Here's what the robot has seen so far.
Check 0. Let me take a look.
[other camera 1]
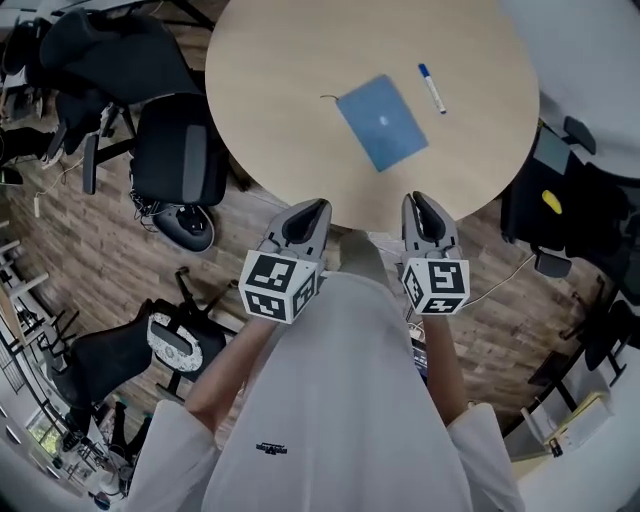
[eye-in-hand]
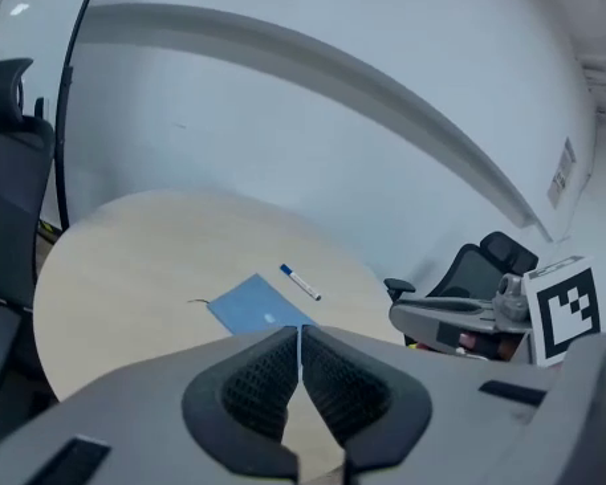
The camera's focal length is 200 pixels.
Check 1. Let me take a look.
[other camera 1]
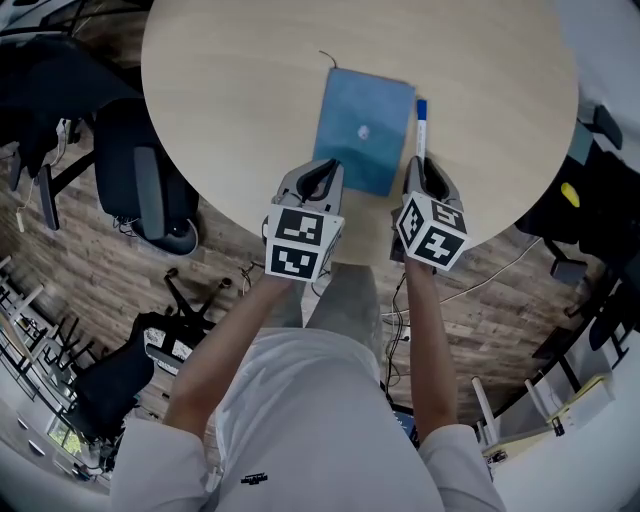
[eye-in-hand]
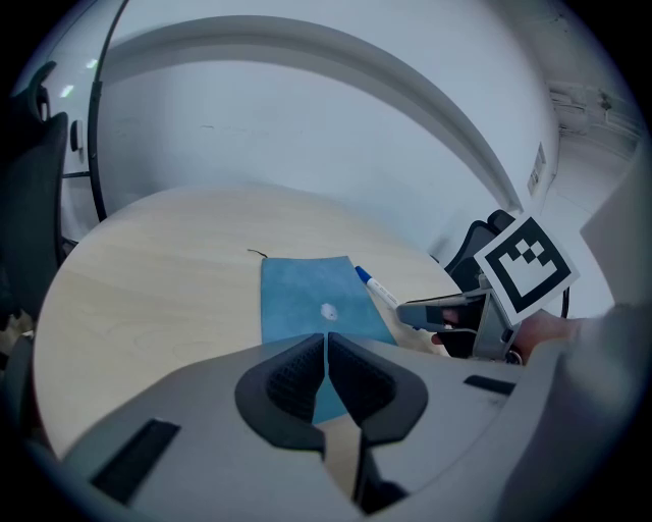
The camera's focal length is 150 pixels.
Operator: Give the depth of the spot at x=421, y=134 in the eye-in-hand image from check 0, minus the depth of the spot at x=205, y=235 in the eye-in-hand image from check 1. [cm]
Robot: 64.0
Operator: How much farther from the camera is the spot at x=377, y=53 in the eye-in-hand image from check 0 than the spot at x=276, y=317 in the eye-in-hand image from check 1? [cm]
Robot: 41.4
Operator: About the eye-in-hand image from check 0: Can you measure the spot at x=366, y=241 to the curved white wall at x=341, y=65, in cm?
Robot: 95.4
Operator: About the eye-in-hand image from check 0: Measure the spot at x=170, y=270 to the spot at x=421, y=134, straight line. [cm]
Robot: 122.8
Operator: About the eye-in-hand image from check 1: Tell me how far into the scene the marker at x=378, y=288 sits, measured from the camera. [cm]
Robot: 24.7
